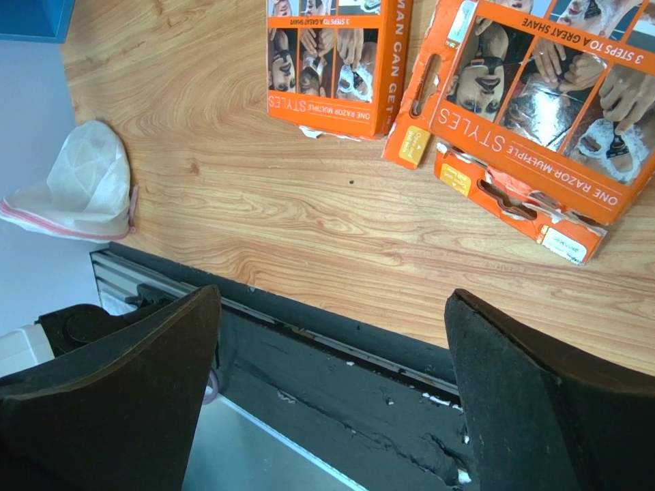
The white bag at (x=75, y=189) lies at roughly 57.9 cm from the camera.
The depth of the point at (x=525, y=99) is 19.4 cm.
The distance from the camera to the orange cards at (x=567, y=102) is 18.3 cm.
